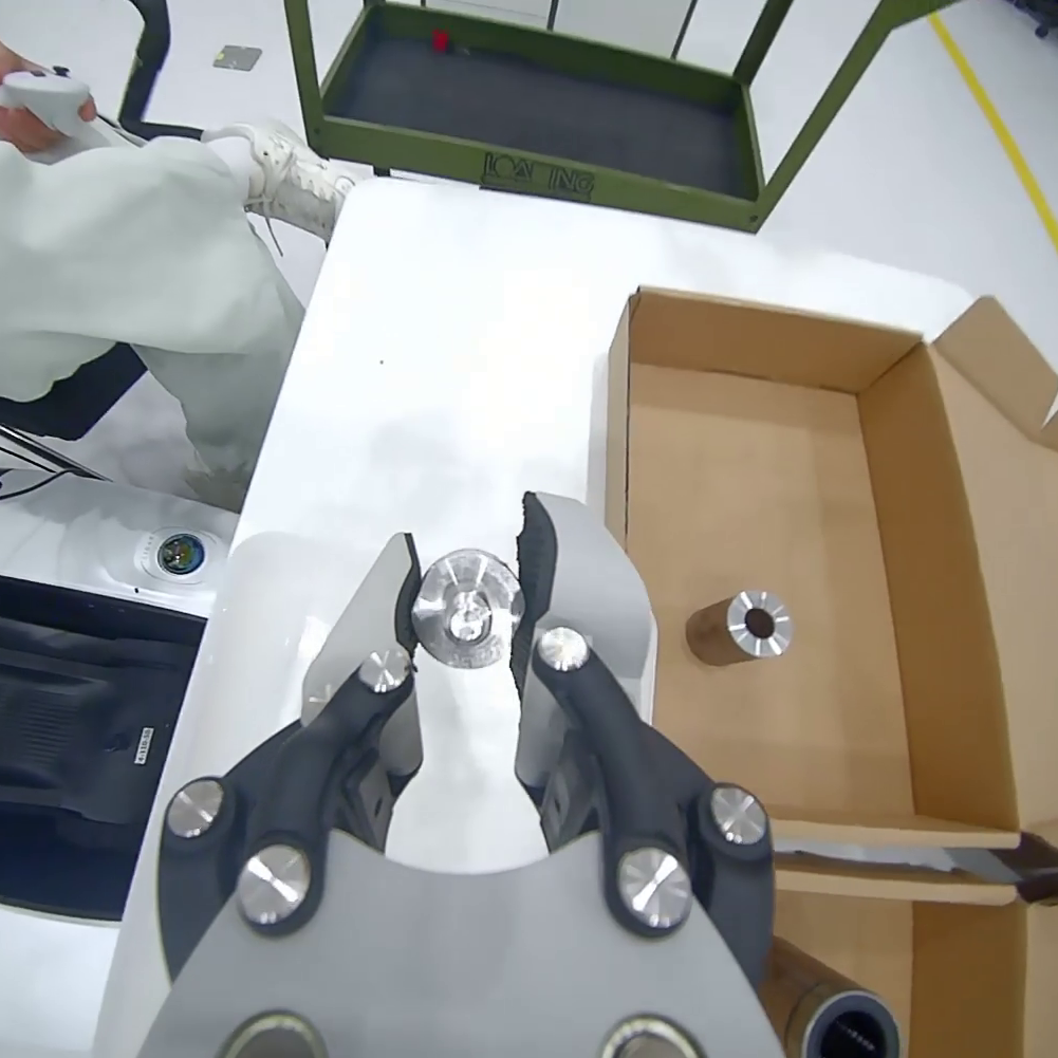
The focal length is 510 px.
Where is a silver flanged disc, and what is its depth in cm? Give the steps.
Position in the image: (760, 622)
Endpoints: (759, 591), (759, 657)
Apparent size = 657 - 591 = 66 px
Physical size ~ 3.7 cm
Distance from the camera = focal length * physical size / apparent size = 510 * 3.7 / 66 = 28.6 cm
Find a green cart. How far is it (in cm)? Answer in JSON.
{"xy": [501, 106], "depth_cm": 76.6}
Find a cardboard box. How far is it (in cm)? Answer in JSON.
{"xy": [891, 482], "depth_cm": 34.7}
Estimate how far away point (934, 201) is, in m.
1.463
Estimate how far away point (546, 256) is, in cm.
42.4
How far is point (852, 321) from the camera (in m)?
0.332
